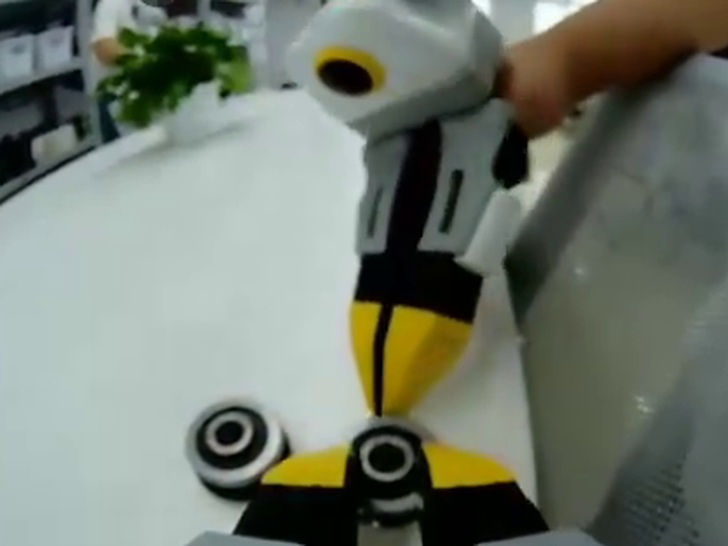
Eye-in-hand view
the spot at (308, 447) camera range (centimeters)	14.7
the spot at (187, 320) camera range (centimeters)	22.5
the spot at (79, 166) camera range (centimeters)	80.2
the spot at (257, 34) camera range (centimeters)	354.4
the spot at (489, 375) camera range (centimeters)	17.4
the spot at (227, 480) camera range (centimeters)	11.6
